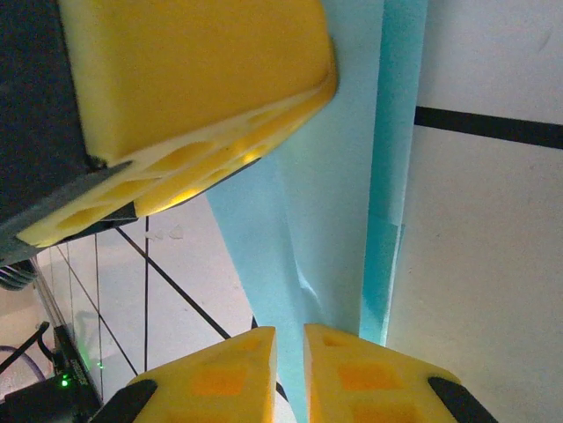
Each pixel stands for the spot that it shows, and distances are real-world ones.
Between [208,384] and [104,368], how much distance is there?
307 mm

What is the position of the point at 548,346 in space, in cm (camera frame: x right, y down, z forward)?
(5.0, 2.5, 6.5)

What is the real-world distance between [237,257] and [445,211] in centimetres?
7.4

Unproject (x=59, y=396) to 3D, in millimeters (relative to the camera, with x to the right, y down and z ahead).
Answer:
(-231, 188, 358)

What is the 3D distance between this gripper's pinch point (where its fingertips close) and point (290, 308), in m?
0.01

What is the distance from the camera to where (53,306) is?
0.48m

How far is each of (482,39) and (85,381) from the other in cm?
45.1

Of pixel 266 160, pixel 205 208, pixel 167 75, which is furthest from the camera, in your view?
pixel 205 208

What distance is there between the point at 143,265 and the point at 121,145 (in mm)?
184

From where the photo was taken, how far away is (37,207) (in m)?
0.04

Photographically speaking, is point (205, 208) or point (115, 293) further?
point (115, 293)

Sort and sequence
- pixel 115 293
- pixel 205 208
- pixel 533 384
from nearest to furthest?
pixel 533 384 < pixel 205 208 < pixel 115 293

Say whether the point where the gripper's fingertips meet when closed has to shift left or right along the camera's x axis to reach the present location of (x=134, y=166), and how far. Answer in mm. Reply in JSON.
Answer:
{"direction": "left", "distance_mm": 22}

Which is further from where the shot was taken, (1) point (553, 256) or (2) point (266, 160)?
(2) point (266, 160)

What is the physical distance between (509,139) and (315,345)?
0.06 metres

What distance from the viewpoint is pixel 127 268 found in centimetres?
23.3

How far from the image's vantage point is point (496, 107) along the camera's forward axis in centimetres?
6.6

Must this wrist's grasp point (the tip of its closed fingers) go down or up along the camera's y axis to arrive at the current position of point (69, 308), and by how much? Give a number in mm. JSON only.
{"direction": "down", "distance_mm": 74}

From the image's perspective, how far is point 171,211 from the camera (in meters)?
0.17

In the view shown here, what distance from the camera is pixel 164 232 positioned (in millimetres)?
182

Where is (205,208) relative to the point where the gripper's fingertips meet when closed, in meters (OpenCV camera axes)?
(-0.034, -0.037, 0.055)

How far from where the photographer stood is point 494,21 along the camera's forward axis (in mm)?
64

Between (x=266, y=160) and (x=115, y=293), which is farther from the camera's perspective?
(x=115, y=293)

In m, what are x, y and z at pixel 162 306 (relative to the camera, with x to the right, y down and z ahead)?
(-0.068, 0.052, 0.197)

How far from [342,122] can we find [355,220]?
22 millimetres

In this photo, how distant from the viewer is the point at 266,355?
0.07 metres

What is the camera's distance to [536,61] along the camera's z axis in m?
0.06
